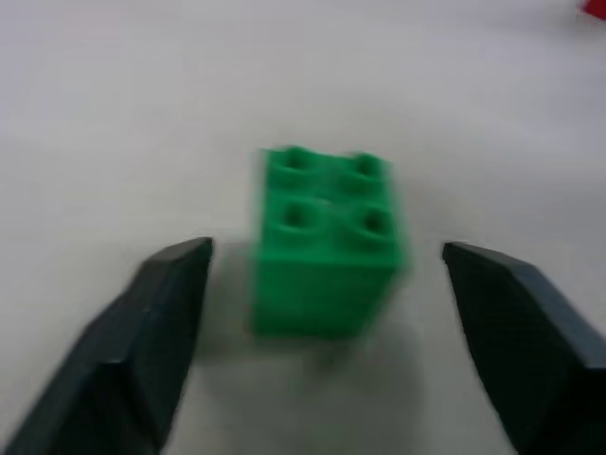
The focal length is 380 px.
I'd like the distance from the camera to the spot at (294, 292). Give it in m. 0.083
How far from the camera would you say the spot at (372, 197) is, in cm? 8.9
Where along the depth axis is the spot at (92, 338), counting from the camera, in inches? 2.4
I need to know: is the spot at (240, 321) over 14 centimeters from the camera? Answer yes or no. No.
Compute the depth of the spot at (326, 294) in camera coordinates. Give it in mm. 84
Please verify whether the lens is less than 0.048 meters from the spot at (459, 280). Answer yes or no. No.
